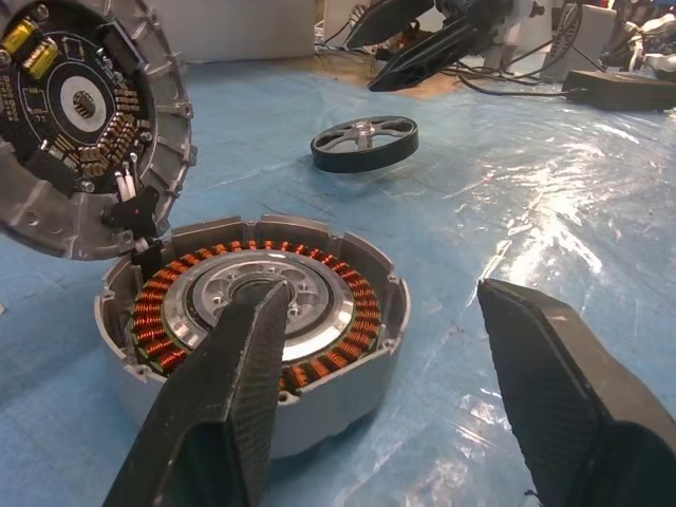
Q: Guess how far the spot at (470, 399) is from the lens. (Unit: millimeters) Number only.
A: 141
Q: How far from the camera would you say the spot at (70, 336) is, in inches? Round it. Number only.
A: 6
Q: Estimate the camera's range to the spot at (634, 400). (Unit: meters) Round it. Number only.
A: 0.06
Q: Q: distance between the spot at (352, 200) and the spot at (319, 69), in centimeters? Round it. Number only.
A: 55
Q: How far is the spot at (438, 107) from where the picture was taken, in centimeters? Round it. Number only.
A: 55
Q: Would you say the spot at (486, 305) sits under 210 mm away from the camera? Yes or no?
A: yes
